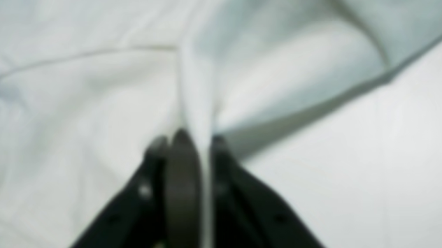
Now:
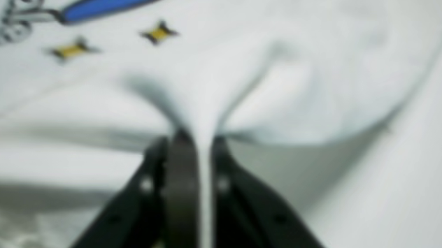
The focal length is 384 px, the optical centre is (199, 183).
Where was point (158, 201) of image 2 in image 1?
on the gripper
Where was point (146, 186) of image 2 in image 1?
on the gripper
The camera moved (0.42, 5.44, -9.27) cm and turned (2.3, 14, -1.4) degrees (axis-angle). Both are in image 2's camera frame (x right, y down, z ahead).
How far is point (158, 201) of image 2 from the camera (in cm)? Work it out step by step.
Same point in image 1: it moves with the camera, so can't triangulate
Depth ~ 9.8 cm
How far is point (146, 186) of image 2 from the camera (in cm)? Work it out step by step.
Same point in image 1: it moves with the camera, so can't triangulate
Depth ~ 9.4 cm
